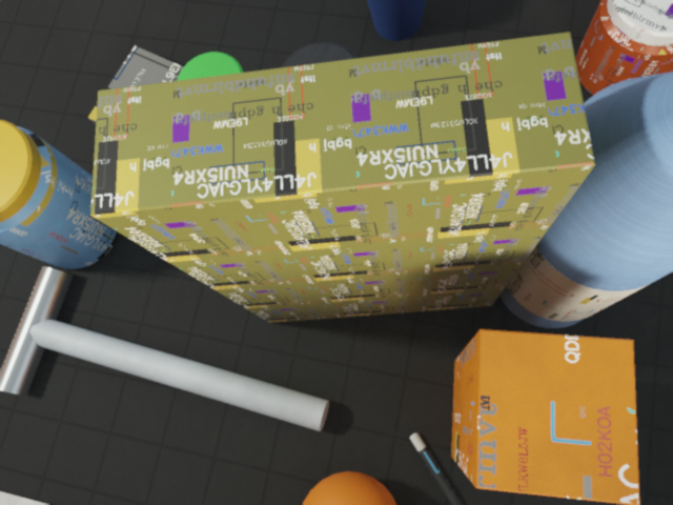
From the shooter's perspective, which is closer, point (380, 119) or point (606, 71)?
point (380, 119)

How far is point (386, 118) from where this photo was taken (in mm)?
220

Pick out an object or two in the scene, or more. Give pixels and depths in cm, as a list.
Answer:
- hammer (140, 361): 48.7 cm
- box (547, 416): 27.6 cm

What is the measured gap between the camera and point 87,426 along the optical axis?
50.4cm

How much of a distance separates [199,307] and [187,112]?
312mm

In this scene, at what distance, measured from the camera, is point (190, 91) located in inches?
9.23

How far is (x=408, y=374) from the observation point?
1.578 feet

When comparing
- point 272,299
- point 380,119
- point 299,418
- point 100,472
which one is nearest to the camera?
point 380,119

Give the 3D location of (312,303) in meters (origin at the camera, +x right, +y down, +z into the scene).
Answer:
(-0.017, 0.038, 0.430)

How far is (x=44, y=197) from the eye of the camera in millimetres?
435

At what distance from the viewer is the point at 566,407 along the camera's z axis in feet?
0.906

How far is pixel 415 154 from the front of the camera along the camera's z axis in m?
0.215

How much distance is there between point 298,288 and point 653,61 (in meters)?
0.325

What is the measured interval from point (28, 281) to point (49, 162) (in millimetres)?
160

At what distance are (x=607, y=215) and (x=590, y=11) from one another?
37.9 cm

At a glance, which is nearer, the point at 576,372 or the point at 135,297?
the point at 576,372

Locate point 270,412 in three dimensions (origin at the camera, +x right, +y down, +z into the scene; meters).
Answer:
(-0.052, 0.128, 0.466)

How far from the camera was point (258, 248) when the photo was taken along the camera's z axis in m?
0.284
